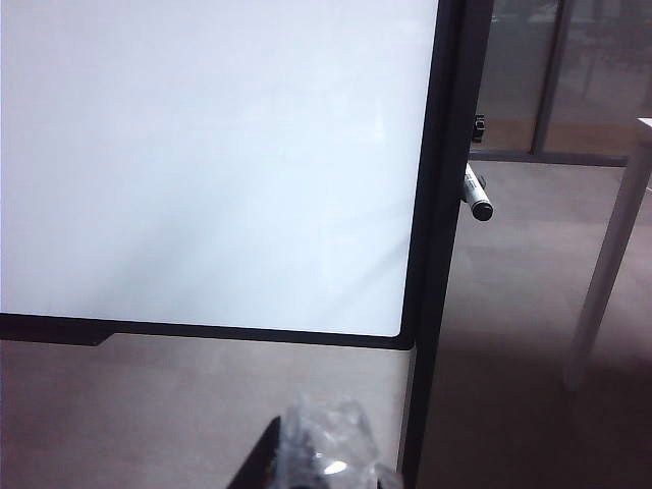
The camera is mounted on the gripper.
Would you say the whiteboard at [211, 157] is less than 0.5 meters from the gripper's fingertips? yes
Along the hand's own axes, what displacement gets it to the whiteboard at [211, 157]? 0.103 meters to the left; 0.066 meters down; 0.319 meters forward
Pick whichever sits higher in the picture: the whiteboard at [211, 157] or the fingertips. the whiteboard at [211, 157]
